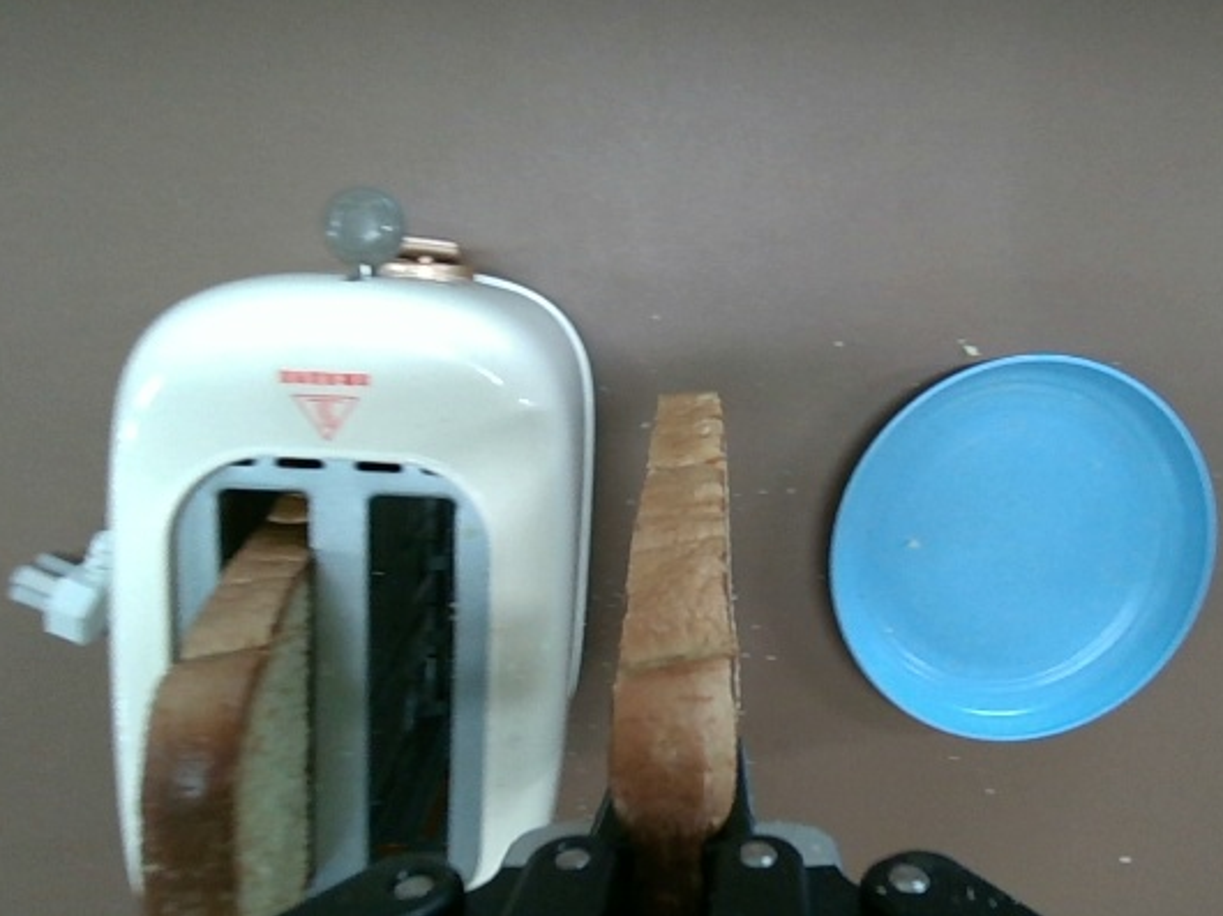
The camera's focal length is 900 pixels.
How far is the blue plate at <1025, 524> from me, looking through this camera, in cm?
approximately 45.6 centimeters
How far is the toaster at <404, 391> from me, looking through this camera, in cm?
approximately 24.9 centimeters
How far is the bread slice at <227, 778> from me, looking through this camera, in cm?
approximately 21.0 centimeters
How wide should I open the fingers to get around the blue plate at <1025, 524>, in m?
approximately 0.198 meters
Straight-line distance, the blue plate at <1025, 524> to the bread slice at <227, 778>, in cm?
approximately 36.5 centimeters
